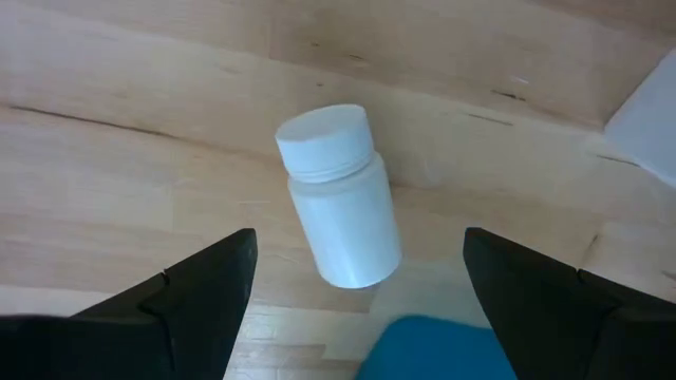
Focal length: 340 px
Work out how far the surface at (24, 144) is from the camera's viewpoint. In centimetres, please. Roughly 14.3 centimetres.
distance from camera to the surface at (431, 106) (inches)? Roughly 6.2 inches.
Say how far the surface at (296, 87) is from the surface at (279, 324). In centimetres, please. Roughly 14.2 centimetres.
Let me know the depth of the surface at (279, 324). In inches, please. Roughly 8.2 inches.
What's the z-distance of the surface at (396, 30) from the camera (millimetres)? Roughly 140 millimetres.
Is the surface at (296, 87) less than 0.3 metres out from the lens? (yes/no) Yes.
